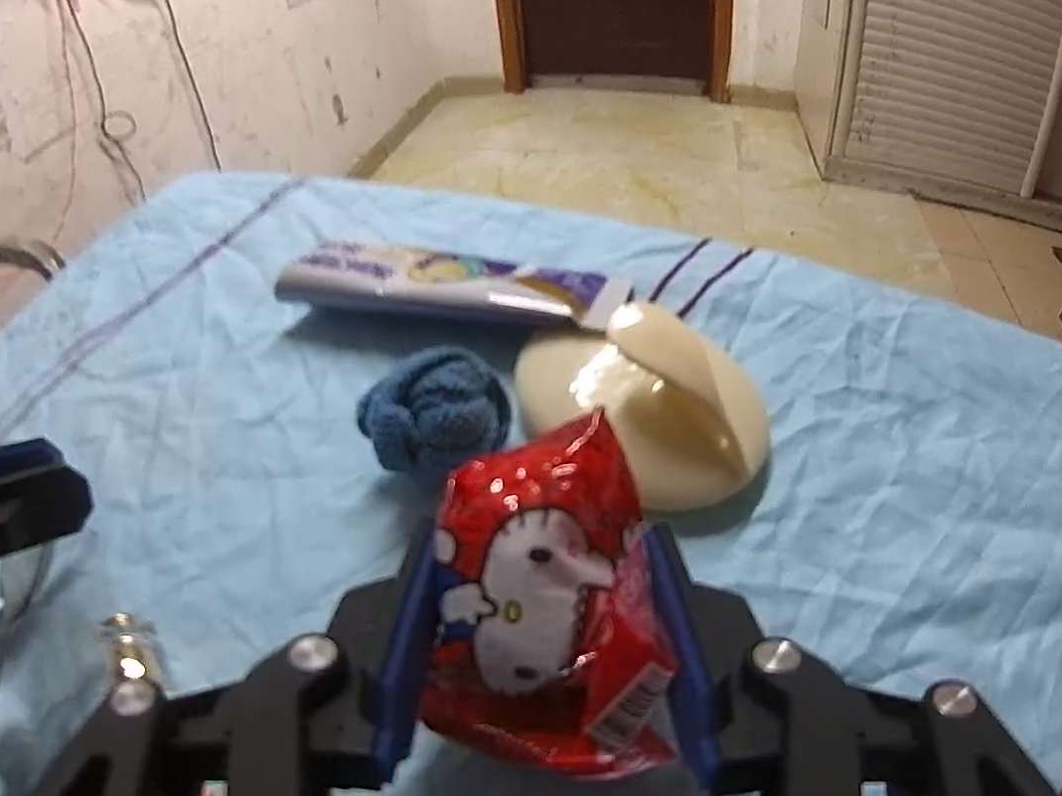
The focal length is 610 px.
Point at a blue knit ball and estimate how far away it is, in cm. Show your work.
Location: (437, 410)
Endpoints: (380, 464), (494, 368)
Size in pixels = sqrt((494 - 380)^2 + (464 - 368)^2) = 149 px
Physical size ≈ 3.8 cm
Depth = focal length * physical size / size in pixels = 610 * 3.8 / 149 = 15.6 cm
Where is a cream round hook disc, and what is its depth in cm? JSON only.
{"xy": [660, 416], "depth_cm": 15.2}
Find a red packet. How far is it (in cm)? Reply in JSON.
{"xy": [541, 604], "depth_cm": 9.6}
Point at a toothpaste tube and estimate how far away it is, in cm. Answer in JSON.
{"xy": [453, 287], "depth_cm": 19.0}
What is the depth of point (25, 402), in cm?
19.9
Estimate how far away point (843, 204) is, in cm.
162.1
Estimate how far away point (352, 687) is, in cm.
7.3
